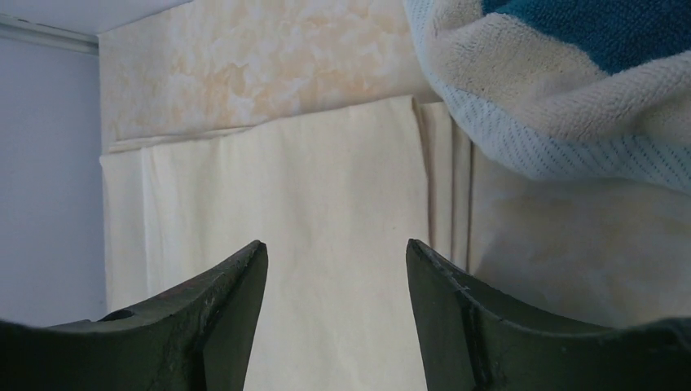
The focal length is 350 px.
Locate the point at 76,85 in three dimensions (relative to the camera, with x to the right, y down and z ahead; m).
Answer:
(-0.484, -0.203, 0.625)

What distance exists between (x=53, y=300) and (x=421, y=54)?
838 mm

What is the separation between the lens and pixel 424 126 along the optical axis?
186 millimetres

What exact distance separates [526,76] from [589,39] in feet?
0.08

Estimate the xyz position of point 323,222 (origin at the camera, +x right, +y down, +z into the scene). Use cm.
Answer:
(-1.6, 1.7, 24.7)

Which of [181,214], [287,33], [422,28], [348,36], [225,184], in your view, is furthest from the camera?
[181,214]

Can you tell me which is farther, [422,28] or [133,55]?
[133,55]

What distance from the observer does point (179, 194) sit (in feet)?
1.23

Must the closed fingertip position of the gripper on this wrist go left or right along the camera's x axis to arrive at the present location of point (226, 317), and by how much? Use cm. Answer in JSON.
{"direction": "left", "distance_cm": 2.9}

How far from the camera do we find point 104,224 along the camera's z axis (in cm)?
66.5

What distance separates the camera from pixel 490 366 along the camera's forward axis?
6.7 cm

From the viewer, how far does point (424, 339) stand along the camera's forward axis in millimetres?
121

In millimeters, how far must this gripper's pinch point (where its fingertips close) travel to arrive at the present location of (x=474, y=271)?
74

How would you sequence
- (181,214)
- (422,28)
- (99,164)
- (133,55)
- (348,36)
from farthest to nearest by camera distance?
(99,164)
(133,55)
(181,214)
(348,36)
(422,28)

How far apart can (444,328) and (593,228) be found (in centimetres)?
8.7

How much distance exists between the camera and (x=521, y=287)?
15.9cm

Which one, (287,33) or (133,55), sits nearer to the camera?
(287,33)

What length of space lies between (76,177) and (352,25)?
0.68 meters

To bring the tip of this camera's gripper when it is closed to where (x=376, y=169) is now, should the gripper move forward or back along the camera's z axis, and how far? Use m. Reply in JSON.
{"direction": "forward", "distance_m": 0.061}

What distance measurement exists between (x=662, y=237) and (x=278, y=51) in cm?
25.3

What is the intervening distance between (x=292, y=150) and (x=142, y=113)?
332mm

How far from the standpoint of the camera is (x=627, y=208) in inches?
5.14

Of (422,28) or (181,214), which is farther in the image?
(181,214)

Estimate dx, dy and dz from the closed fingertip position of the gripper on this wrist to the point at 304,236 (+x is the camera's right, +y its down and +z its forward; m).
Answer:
(-0.027, 0.008, 0.113)

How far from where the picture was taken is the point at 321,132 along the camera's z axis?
239 mm

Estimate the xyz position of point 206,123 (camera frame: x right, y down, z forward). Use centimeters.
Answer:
(-14.0, -7.5, 35.4)

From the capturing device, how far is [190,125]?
38.0 centimetres
